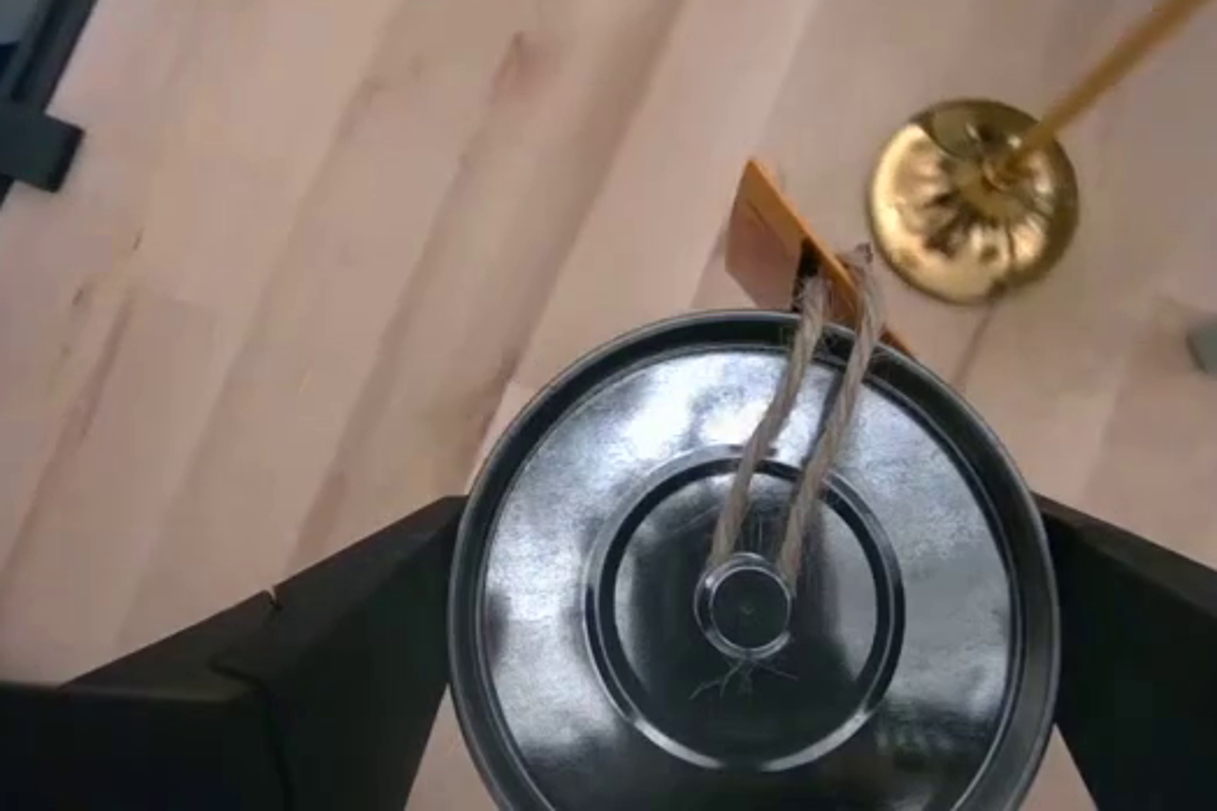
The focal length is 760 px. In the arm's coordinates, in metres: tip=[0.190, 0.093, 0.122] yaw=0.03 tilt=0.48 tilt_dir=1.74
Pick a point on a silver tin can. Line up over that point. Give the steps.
Silver tin can: pixel (753, 582)
Spot straight below the gripper: (737, 529)
Offset right in the image: about 0.001 m
Offset up in the image: about -0.005 m
Image right, in the arm's axes = (cos(yaw), sin(yaw)) = (cos(0.03), sin(0.03)) = (1.000, 0.030)
Image up, in the arm's axes = (-sin(yaw), cos(yaw)) = (-0.030, 1.000)
Move = offset right * image right + offset up * image up = 0.001 * (1.000, 0.030) + (-0.005) * (-0.030, 1.000) = (0.001, -0.005) m
Target = tip + move = (0.190, 0.093) + (0.001, -0.005) = (0.191, 0.088) m
Length of the move = sqrt(0.001^2 + (-0.005)^2) = 0.005 m
Already lined up (within 0.02 m)? 0.005 < 0.02, so yes
